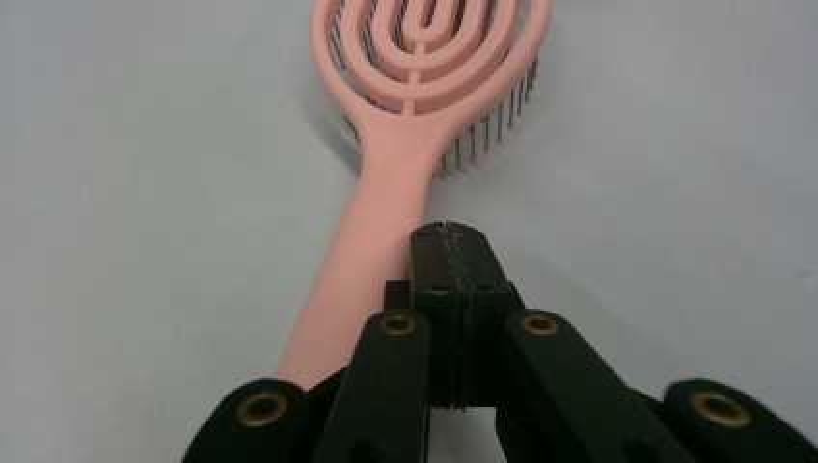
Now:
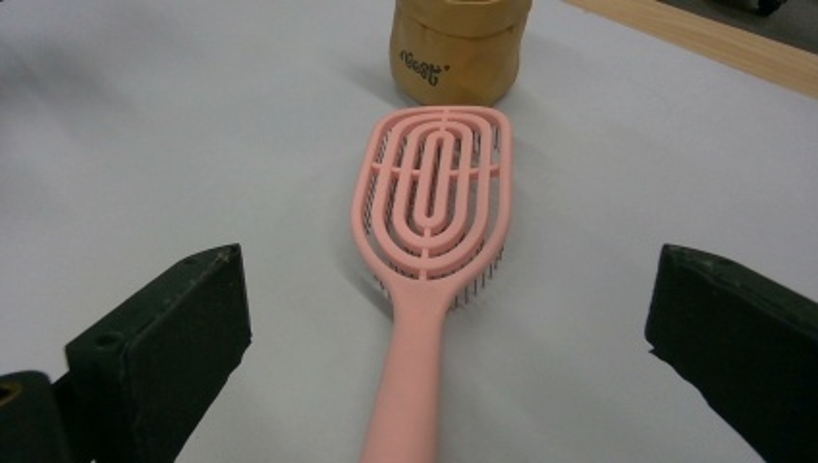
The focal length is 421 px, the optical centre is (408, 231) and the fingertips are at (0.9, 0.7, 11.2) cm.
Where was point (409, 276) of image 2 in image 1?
[389, 110]
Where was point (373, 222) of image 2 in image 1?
[344, 37]
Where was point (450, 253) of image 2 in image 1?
[451, 75]
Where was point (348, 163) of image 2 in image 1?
out of view
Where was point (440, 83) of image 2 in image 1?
out of view
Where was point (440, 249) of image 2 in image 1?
[437, 72]
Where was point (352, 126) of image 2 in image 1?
out of view
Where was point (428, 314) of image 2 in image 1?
[410, 160]
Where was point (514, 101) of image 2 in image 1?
out of view
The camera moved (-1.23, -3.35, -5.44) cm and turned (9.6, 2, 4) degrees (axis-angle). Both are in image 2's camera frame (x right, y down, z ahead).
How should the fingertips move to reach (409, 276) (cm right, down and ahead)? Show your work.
Match in image 1: (389, 110)
Lens distortion: small
With the camera's turn undone = (389, 110) rotated by (-9.6, -2, -4) degrees = (369, 185)
Disparity in y = 185 - 276 = -91 px
Pixels from centre = 185 - 231 = -46 px
Depth = (focal length * move down - pixels from centre * move ahead) / disparity = (421 * (-3.35) - (-46) * (-5.44)) / (-91) = (-1410.35 - 250.24) / (-91) = -1660.59 / (-91) = 18.2 cm
Right of the camera = (x - centre x) * depth / focal length = (409 - 408) * 18.2 / 421 = 0.0 cm
Down from the camera = (y - centre y) * depth / focal length = (276 - 231) * 18.2 / 421 = 1.9 cm
From the fingertips = (right, down, depth) - fingertips = (0.0, 1.9, 18.2) - (0.9, 0.7, 11.2) = (-0.9, 1.2, 7.0) cm
Would closing now pinch that exact spot? no
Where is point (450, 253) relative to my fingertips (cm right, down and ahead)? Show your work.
Match in image 1: (451, 75)
Lens distortion: small
With the camera's turn undone = (451, 75) rotated by (-9.6, -2, -4) degrees = (426, 149)
Disparity in y = 149 - 253 = -104 px
Pixels from centre = 149 - 231 = -82 px
Depth = (focal length * move down - pixels from centre * move ahead) / disparity = (421 * (-3.35) - (-82) * (-5.44)) / (-104) = (-1410.35 - 446.08) / (-104) = -1856.43 / (-104) = 17.9 cm
Right of the camera = (x - centre x) * depth / focal length = (450 - 408) * 17.9 / 421 = 1.8 cm
Down from the camera = (y - centre y) * depth / focal length = (253 - 231) * 17.9 / 421 = 0.9 cm
From the fingertips = (right, down, depth) - fingertips = (1.8, 0.9, 17.9) - (0.9, 0.7, 11.2) = (0.9, 0.2, 6.7) cm
Would closing now pinch that exact spot? no
